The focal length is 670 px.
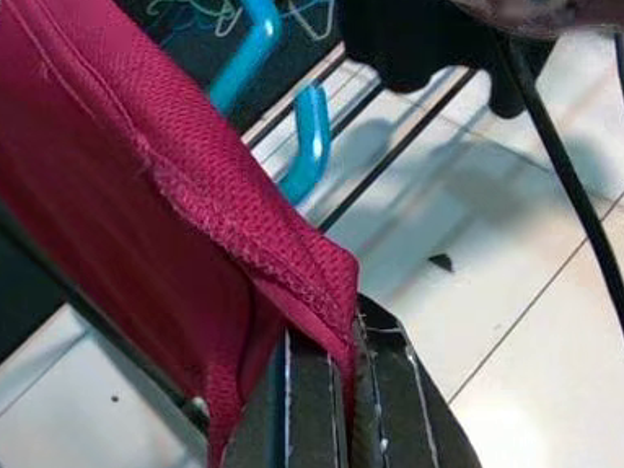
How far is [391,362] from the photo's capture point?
80 millimetres

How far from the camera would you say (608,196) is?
113.6cm

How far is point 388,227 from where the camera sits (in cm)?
119.8

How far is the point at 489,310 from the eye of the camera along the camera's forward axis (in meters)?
1.07

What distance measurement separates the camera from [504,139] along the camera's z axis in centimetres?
124.6

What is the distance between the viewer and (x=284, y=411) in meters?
0.07

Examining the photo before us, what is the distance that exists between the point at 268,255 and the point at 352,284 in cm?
1.2

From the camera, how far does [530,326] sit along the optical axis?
1.04 m

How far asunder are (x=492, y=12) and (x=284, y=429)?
0.500 ft

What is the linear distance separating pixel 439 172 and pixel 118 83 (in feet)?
3.85

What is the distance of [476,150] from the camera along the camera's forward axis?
4.089 ft

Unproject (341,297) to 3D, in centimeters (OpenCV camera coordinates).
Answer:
(0.4, 0.8, 8.6)

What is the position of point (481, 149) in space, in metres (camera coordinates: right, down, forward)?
(0.316, -0.159, 1.246)

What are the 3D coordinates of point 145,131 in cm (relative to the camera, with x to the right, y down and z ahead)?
(-2.4, -1.5, 9.5)

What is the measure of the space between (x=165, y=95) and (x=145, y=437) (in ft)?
3.47

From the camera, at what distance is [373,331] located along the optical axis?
8.4 cm
